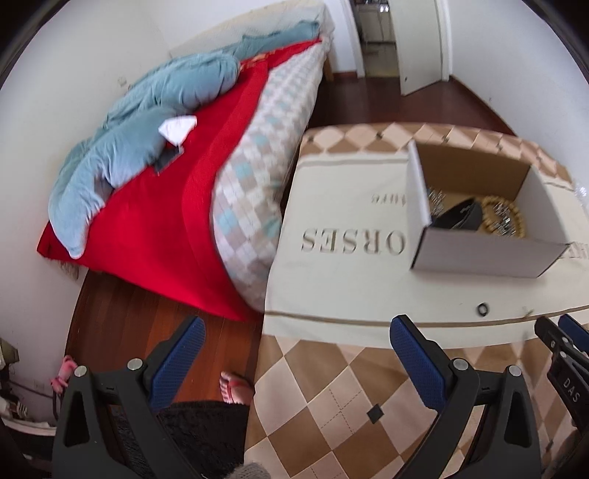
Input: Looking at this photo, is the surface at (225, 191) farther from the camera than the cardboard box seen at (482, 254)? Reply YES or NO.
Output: YES
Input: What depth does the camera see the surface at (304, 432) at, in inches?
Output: I'd estimate 6.0 inches.
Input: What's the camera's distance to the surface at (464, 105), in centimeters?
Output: 107.7 centimeters from the camera.
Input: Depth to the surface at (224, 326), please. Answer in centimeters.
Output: Looks like 71.8 centimeters.
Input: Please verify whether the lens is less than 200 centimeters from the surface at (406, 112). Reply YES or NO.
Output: YES
